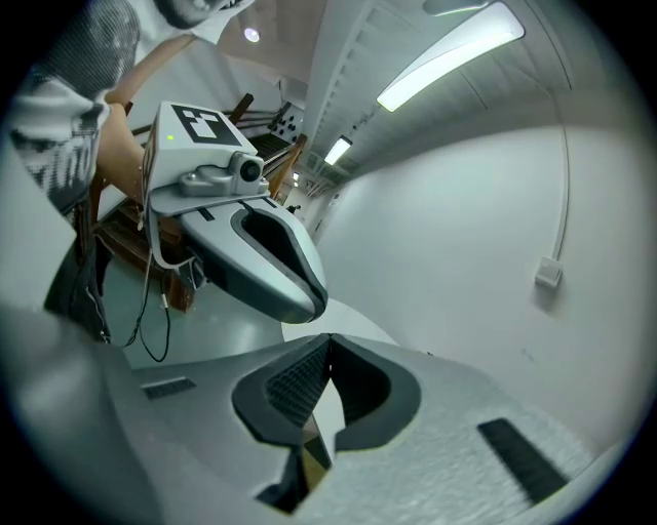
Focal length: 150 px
Seen from the camera, which is farther off, the spot at (338, 199) or the spot at (462, 311)? Return JSON.
Answer:
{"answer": "spot at (338, 199)"}
Give an estimate of the distance between the spot at (206, 154) and the spot at (395, 316). [centimetres] Return JSON.
Answer:
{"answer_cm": 97.9}
Looking at this photo, what's the depth of the spot at (349, 212) (centimetres)? Return JSON.
Answer:
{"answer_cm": 237.1}
